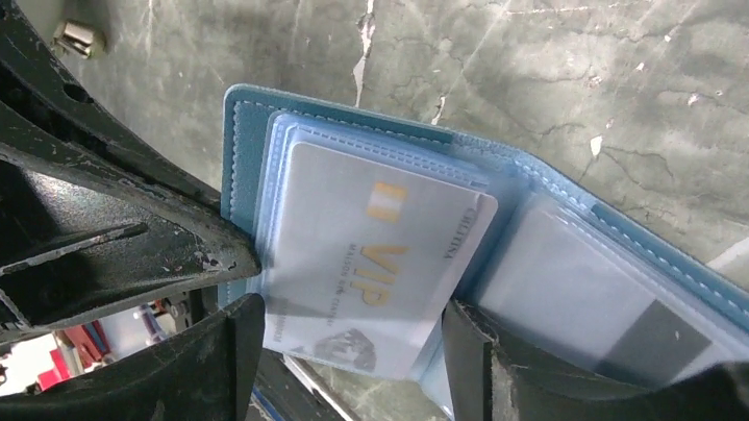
To push the card holder at [669, 292] off the nearer of the photo's left and right edges, which side of it do I poke, left or right? Format: JSON Answer: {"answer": "left"}
To centre the card holder at [669, 292] in the frame, would a left or right pan of the camera help? Format: JSON Answer: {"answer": "right"}
